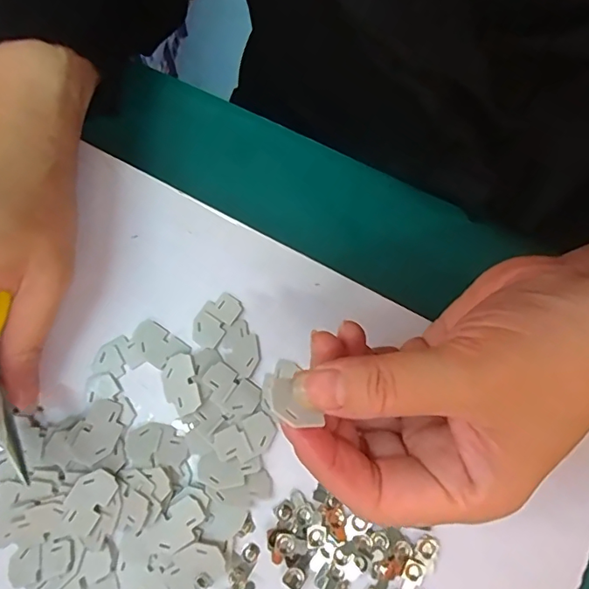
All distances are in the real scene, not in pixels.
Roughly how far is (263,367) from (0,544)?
0.132 meters

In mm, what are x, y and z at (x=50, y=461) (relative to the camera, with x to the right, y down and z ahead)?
(-105, 71, 217)

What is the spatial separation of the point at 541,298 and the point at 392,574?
0.129 m

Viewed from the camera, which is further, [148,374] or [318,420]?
[148,374]

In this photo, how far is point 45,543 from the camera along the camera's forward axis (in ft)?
0.699

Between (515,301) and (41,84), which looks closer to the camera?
(515,301)

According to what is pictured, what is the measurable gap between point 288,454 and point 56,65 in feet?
0.676

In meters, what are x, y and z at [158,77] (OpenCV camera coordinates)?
(-0.078, -0.124, 0.274)

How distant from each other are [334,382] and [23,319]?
0.136m

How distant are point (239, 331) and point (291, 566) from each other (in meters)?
0.099

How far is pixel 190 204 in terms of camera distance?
250 mm

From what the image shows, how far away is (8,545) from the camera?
0.709 feet

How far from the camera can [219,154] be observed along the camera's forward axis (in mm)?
274

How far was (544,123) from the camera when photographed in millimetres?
186

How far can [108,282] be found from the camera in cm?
24.5

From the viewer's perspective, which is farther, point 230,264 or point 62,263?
point 230,264

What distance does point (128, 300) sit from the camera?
0.241 meters

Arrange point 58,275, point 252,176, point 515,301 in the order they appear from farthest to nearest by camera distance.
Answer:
point 252,176 > point 58,275 > point 515,301

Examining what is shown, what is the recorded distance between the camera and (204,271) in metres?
0.244

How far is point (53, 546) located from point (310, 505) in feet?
0.354

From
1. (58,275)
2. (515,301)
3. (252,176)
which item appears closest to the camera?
(515,301)

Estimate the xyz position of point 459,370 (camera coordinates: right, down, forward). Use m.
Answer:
(0.049, 0.022, 0.151)

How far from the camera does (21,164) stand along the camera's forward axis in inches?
7.87
